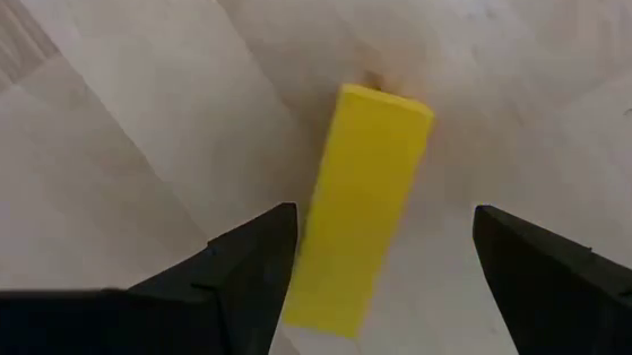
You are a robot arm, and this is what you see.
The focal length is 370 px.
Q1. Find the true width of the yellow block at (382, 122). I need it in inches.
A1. 0.9 in

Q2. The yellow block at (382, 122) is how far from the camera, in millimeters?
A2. 93 mm

